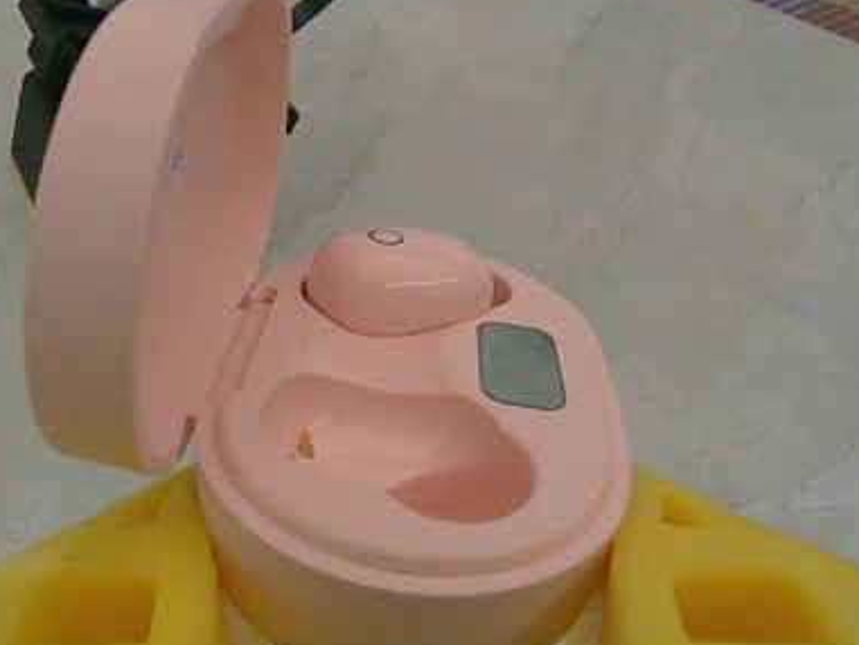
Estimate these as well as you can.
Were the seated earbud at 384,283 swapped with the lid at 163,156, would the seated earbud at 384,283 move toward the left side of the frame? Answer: yes
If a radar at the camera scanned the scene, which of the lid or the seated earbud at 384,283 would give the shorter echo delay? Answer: the lid
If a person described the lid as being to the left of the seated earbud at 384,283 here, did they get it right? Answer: yes
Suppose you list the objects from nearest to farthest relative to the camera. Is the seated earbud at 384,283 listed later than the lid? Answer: yes
